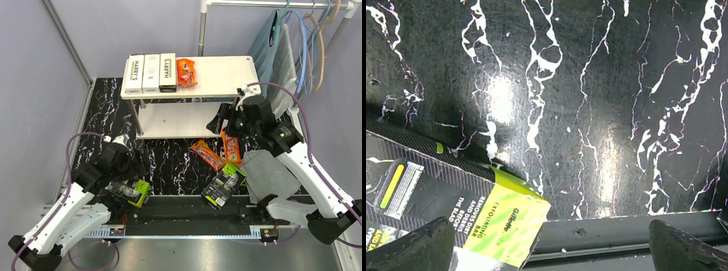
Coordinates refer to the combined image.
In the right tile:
Estimate the straight-line distance from the gripper tips to the black-and-lime Gillette blister pack at pixel column 394, row 203.
Answer: 10.2 centimeters.
